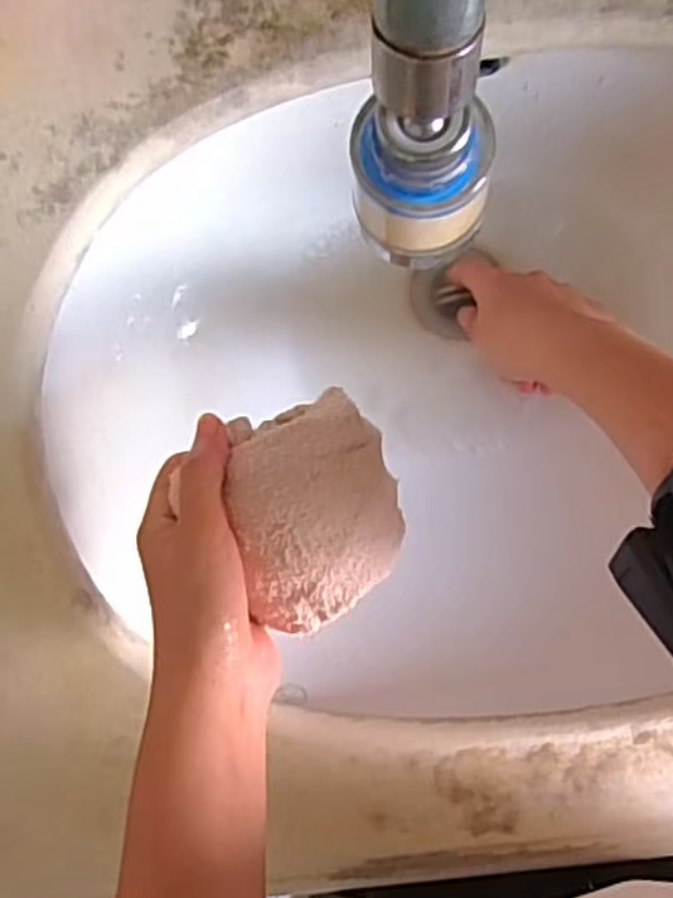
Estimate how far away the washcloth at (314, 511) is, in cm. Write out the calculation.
Edges: (289, 409), (339, 618)
Physical span ~ 9.6 cm
Span in pixels = sqrt((339 - 289)**2 + (618 - 409)**2) = 215 px
Focal length ~ 820 px
Distance = focal length * physical span / span in pixels = 820 * 9.6 / 215 = 36.6 cm
